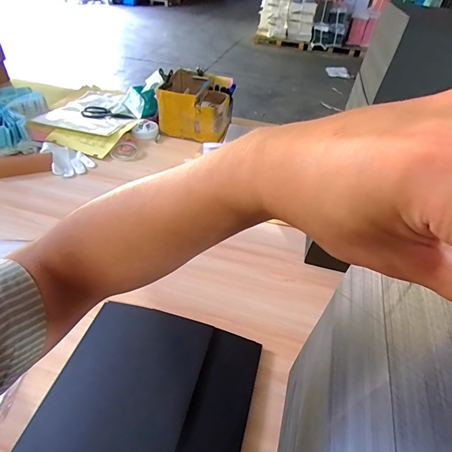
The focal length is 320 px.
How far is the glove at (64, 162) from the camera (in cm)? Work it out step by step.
Edges: (40, 149), (95, 167)
Physical size ≈ 16.6 cm
Apparent size = √((95 - 40)² + (167 - 149)²) = 58 px
Distance = focal length × physical size / apparent size = 320 × 16.6 / 58 = 91.6 cm
